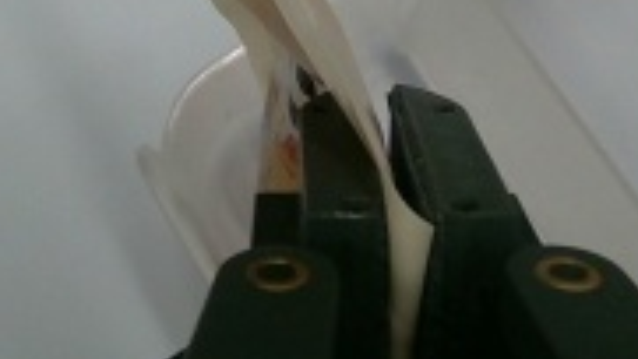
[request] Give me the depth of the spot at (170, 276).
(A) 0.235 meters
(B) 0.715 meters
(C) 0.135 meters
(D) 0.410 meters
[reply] A
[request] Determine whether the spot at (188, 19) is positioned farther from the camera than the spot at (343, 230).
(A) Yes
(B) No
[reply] A
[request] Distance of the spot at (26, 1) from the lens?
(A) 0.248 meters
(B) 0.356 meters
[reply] A
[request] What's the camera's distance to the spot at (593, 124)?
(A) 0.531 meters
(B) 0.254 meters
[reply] B
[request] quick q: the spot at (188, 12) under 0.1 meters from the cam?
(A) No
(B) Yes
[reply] A
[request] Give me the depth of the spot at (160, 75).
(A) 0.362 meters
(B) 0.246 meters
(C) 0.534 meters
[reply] B
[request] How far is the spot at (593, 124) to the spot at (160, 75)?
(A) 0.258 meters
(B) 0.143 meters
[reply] B
